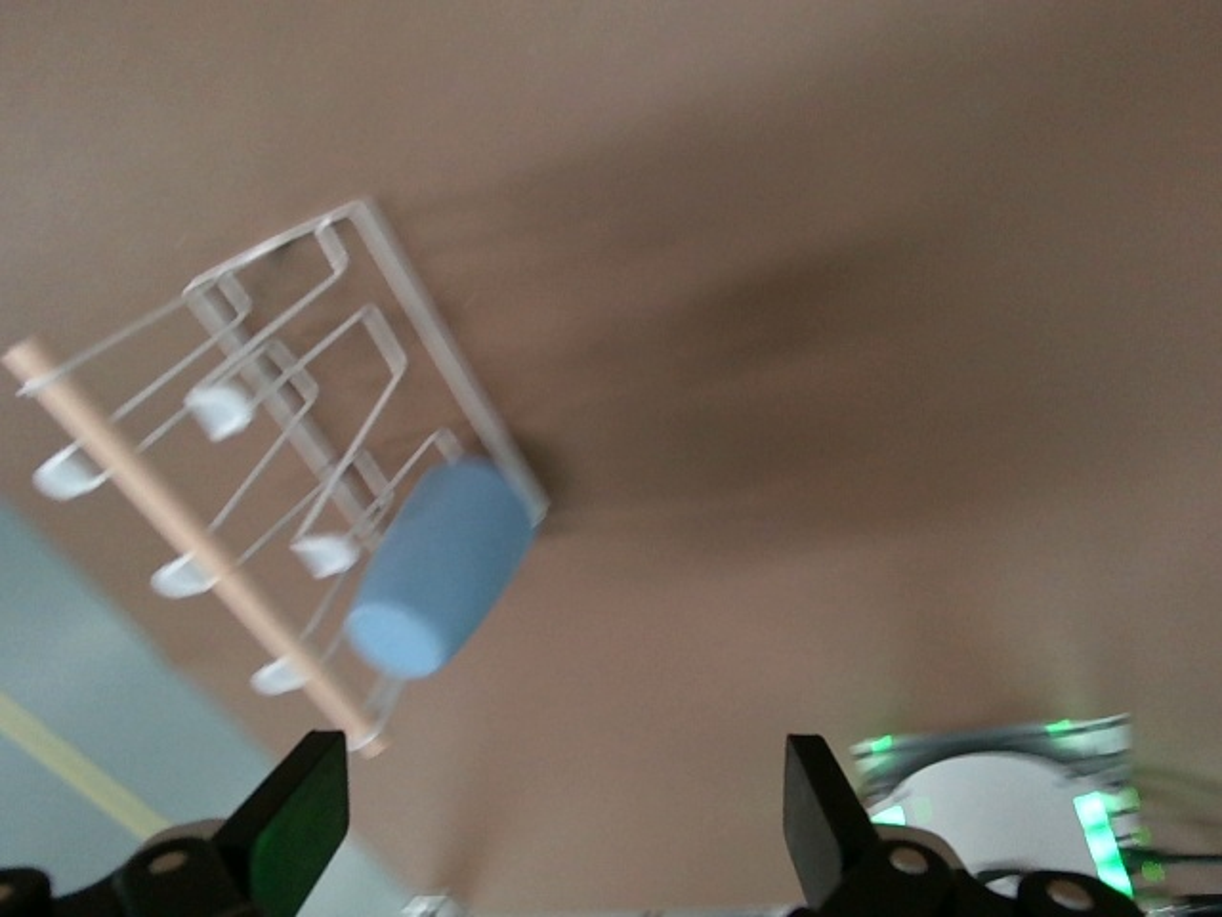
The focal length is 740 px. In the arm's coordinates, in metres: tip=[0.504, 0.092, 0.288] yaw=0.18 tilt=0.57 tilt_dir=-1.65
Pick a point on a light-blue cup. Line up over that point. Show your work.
Light-blue cup: pixel (461, 535)
Where the gripper would land: (680, 267)
Error right in the image: about -0.106 m
Error up in the image: about -0.117 m
Image right, in the arm's axes = (cos(yaw), sin(yaw)) = (cos(0.18), sin(0.18)) = (0.984, 0.179)
Image up, in the arm's axes = (-sin(yaw), cos(yaw)) = (-0.179, 0.984)
Move = error right * image right + error up * image up = -0.106 * (0.984, 0.179) + (-0.117) * (-0.179, 0.984) = (-0.083, -0.134) m
Goal = tip + move = (0.504, 0.092) + (-0.083, -0.134) = (0.421, -0.042) m
Distance to move = sqrt((-0.083)^2 + (-0.134)^2) = 0.158 m
Lined up to begin with (within 0.02 m)? 0.158 >= 0.02, so no
